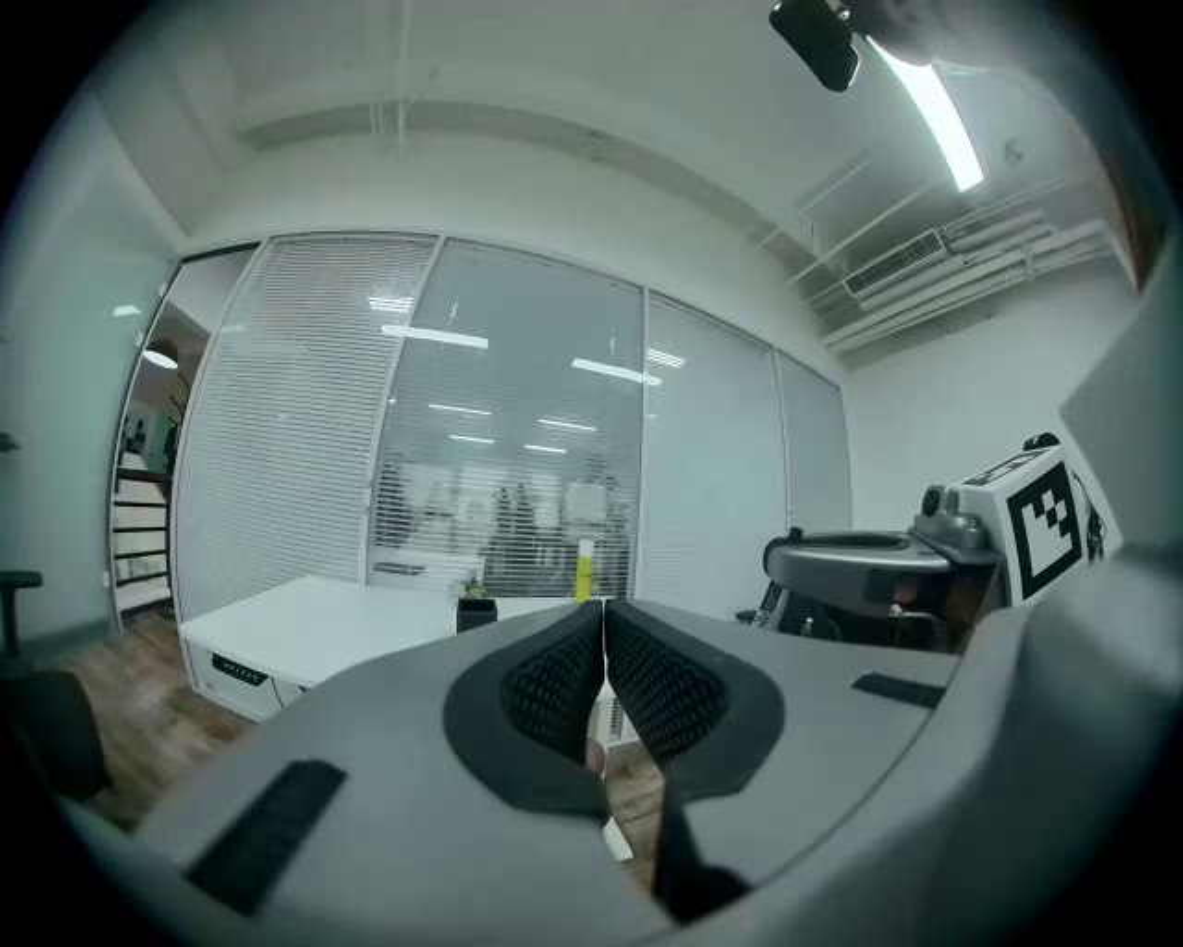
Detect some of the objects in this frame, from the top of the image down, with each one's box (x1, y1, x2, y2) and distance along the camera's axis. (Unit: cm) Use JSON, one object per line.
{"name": "yellow bottle", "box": [575, 540, 593, 603], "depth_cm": 97.2}
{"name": "black box", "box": [457, 597, 497, 633], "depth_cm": 52.5}

